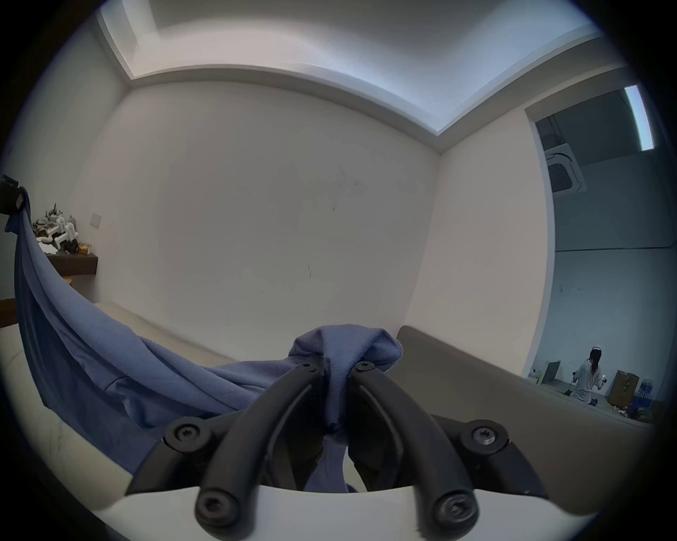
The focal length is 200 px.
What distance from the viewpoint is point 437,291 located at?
1.06 m

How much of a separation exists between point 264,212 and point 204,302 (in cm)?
61.6

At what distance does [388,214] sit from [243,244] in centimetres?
88.1

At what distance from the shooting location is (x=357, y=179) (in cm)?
115.6

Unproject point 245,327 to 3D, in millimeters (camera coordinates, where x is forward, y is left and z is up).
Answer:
(1024, 521, -317)

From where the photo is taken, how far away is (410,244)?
1241 mm

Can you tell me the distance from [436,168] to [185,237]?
1786mm

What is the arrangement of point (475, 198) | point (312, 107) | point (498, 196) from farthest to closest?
1. point (312, 107)
2. point (475, 198)
3. point (498, 196)

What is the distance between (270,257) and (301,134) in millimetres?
804

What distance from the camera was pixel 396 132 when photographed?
121.7cm

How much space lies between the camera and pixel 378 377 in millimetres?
79

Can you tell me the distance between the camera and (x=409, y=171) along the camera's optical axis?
1240mm

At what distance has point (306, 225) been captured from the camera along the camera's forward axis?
1093 mm

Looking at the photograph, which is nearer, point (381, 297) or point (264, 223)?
point (264, 223)

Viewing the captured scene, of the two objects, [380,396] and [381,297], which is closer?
[380,396]

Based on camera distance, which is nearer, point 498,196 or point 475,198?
point 498,196

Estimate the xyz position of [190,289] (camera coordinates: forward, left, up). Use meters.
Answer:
(0.946, 0.849, -0.105)

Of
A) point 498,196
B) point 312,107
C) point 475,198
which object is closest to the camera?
point 498,196

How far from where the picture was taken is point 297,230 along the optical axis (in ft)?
3.55

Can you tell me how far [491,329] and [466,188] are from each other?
0.84m

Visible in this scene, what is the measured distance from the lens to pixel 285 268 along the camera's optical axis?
1.07 m

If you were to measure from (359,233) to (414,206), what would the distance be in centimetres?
45.2

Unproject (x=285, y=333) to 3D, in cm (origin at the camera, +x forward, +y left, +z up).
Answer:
(107.5, 29.9, -35.5)
